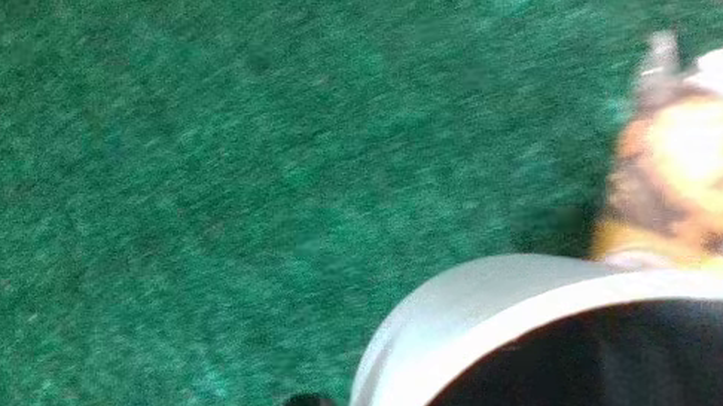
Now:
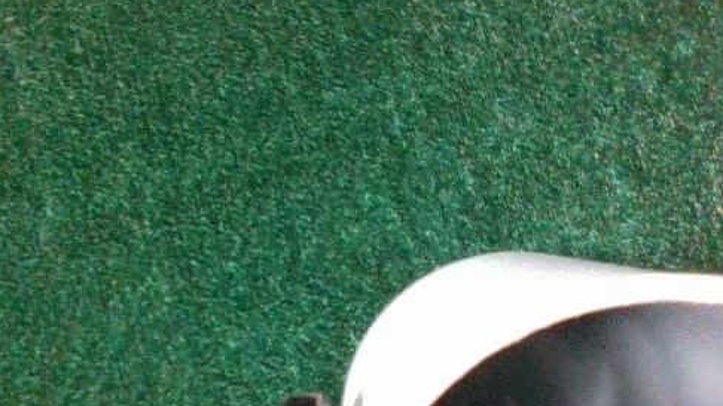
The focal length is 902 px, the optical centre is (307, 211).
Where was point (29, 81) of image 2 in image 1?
out of view
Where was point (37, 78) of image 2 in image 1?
out of view
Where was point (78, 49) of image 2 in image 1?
out of view
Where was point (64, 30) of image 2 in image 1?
out of view
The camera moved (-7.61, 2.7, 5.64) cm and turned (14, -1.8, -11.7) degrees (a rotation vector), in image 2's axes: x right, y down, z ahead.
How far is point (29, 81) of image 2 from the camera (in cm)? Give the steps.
In image 1: out of view, so can't triangulate
Depth: about 22.5 cm
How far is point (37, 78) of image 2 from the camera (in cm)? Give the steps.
In image 1: out of view, so can't triangulate
Depth: about 22.5 cm
